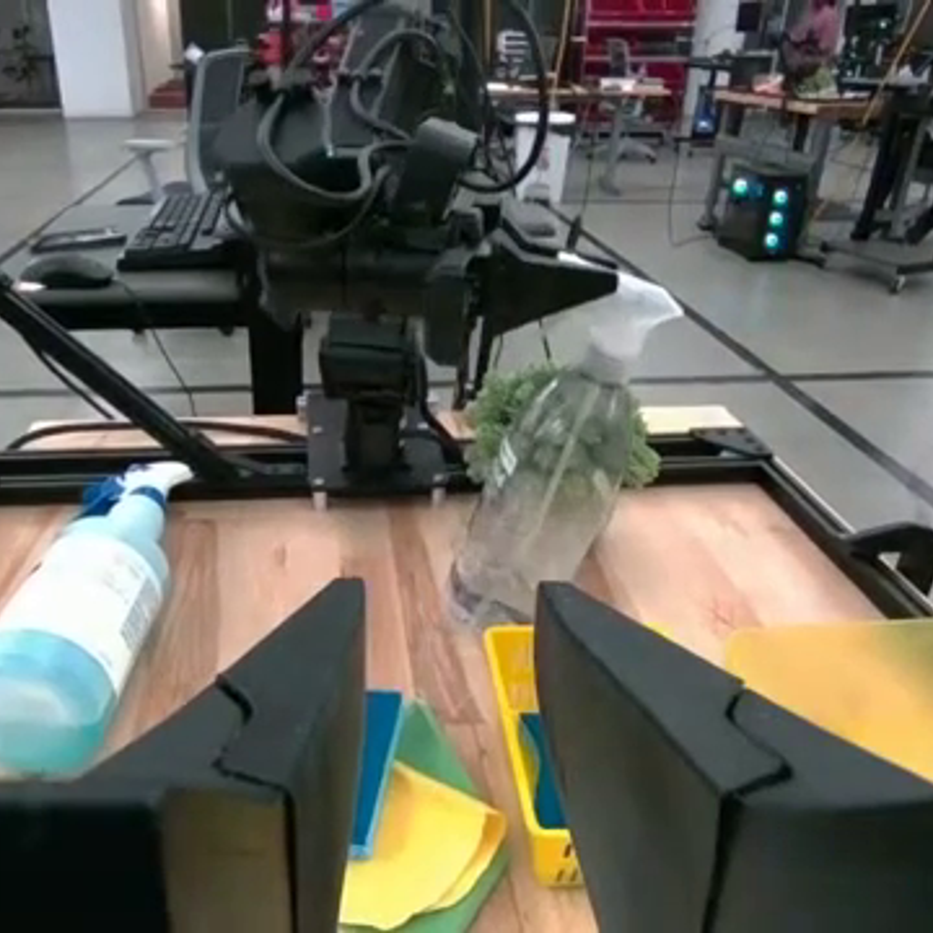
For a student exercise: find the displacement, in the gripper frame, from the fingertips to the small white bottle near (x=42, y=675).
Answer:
19.1 centimetres left, 21.0 centimetres down, 29.6 centimetres forward
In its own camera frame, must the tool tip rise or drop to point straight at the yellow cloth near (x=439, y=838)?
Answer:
down
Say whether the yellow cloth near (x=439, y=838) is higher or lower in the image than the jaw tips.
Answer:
lower
